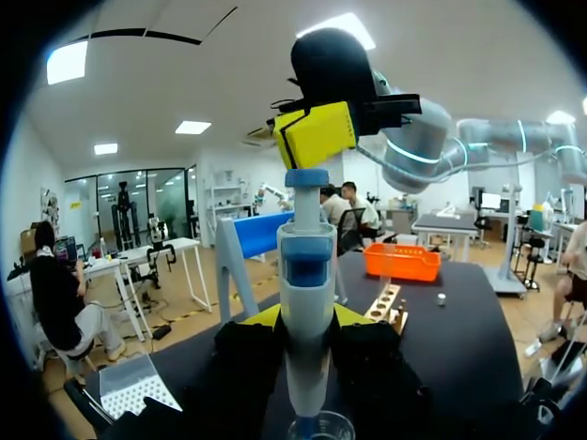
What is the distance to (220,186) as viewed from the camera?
4.81 m

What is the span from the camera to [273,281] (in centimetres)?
252.1

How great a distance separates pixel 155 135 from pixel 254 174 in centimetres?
308.0

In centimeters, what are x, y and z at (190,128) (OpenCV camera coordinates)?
(-199.0, -177.7, 316.5)

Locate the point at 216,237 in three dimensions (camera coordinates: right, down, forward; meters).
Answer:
(-0.130, 0.029, 0.319)

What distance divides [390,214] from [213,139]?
4361 millimetres

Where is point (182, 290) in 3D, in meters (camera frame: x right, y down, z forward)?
(-1.498, 0.915, 2.257)

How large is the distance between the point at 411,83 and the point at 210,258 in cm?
463.4

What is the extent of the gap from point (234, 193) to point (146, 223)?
8.979 ft

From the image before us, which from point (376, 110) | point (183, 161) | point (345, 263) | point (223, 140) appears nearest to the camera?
point (376, 110)

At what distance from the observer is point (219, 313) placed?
5.722 ft

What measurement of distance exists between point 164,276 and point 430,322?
3533 mm

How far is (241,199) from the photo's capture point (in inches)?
207.26

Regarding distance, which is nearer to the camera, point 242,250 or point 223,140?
point 242,250

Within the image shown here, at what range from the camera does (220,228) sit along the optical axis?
0.31 meters

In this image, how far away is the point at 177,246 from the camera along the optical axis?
5.206 feet

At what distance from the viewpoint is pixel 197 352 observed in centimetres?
32.0

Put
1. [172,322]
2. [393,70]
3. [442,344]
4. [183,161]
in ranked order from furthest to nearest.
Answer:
[183,161]
[393,70]
[172,322]
[442,344]

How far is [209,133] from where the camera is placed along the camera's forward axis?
378.0cm

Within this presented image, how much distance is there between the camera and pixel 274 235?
0.38 m

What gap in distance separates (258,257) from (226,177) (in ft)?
8.12

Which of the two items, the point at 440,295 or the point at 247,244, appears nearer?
the point at 247,244

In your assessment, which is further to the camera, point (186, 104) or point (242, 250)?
point (186, 104)
